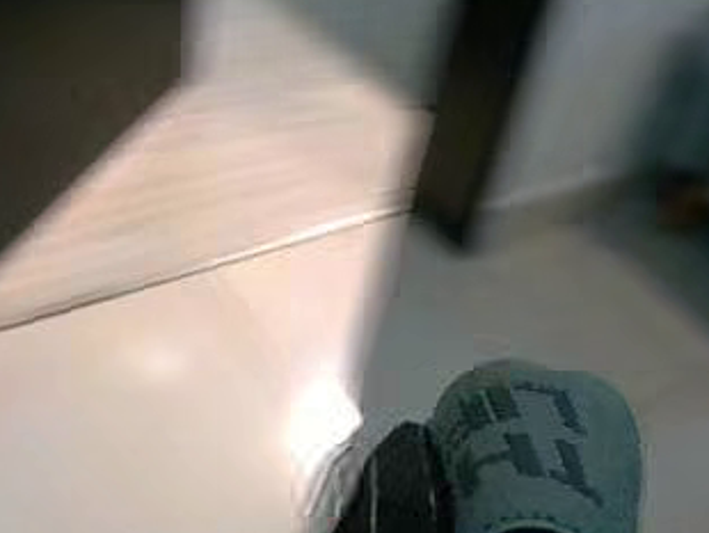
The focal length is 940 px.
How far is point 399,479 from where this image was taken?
0.084m

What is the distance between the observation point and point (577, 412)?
0.093 m

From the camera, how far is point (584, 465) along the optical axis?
8.4cm

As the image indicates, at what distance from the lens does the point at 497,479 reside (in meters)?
0.082

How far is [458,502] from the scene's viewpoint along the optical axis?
82 mm
